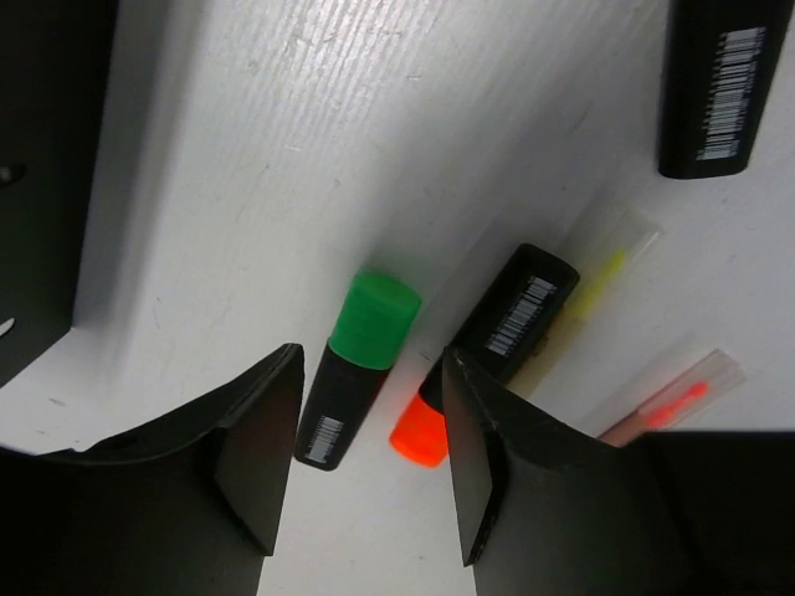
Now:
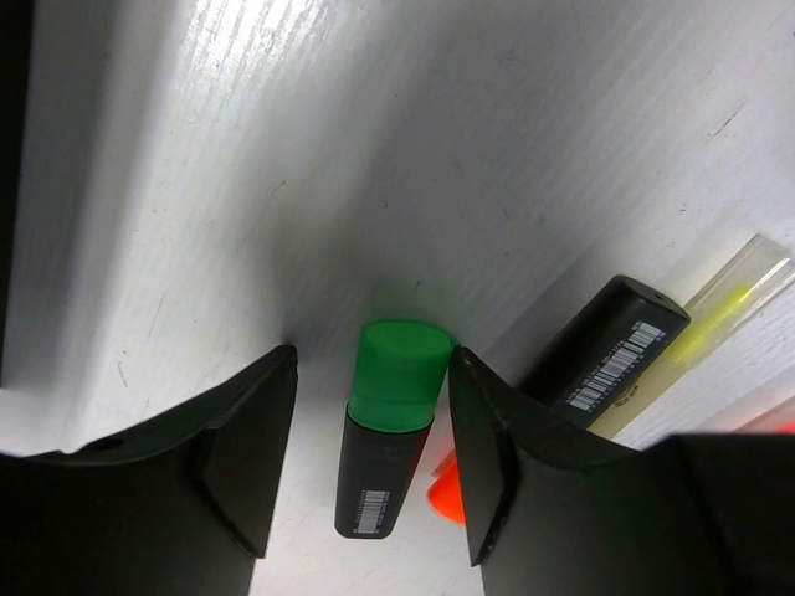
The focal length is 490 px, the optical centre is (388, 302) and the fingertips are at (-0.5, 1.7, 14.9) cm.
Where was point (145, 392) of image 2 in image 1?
[173, 334]
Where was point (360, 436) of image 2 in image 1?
[333, 364]
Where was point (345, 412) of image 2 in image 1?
[326, 343]
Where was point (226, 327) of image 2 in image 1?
[231, 280]
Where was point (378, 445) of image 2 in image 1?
[345, 373]
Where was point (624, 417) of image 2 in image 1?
[542, 368]
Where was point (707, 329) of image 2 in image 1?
[596, 289]
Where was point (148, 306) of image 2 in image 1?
[175, 262]
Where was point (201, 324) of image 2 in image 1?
[212, 277]
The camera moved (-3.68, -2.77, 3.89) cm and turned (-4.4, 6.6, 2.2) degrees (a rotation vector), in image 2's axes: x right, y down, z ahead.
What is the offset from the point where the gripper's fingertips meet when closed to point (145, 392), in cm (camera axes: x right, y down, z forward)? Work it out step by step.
Same point in image 1: (173, 334)
Lens distortion: small
With the camera's turn undone = (173, 334) rotated by (4.4, -6.6, -2.2) degrees = (103, 307)
Parallax in y = 307 - 392 = -85 px
Pixels from centre = 307 - 302 = 5 px
Depth = (focal length × move down - pixels from centre × move ahead) / parallax = (490 × (-2.77) - 5 × 3.89) / (-85) = (-1357.3 - 19.45) / (-85) = -1376.75 / (-85) = 16.2 cm
Right of the camera = (x - centre x) × depth / focal length = (145 - 388) × 16.2 / 490 = -8.0 cm
Down from the camera = (y - centre y) × depth / focal length = (392 - 302) × 16.2 / 490 = 3.0 cm
Offset = (right, down, depth) - fingertips = (-8.0, 3.0, 16.2) - (-0.5, 1.7, 14.9) = (-7.5, 1.3, 1.3) cm
Between the fingers? no
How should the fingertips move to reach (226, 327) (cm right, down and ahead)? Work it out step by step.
Same point in image 1: (231, 280)
Lens distortion: small
With the camera's turn undone = (231, 280) rotated by (4.4, -6.6, -2.2) degrees = (163, 248)
Parallax in y = 248 - 327 = -79 px
Pixels from centre = 248 - 302 = -54 px
Depth = (focal length × move down - pixels from centre × move ahead) / parallax = (490 × (-2.77) - (-54) × 3.89) / (-79) = (-1357.3 - (-210.06)) / (-79) = -1147.24 / (-79) = 14.5 cm
Right of the camera = (x - centre x) × depth / focal length = (226 - 388) × 14.5 / 490 = -4.8 cm
Down from the camera = (y - centre y) × depth / focal length = (327 - 302) × 14.5 / 490 = 0.7 cm
Offset = (right, down, depth) - fingertips = (-4.8, 0.7, 14.5) - (-0.5, 1.7, 14.9) = (-4.3, -1.0, -0.4) cm
Between the fingers? maybe
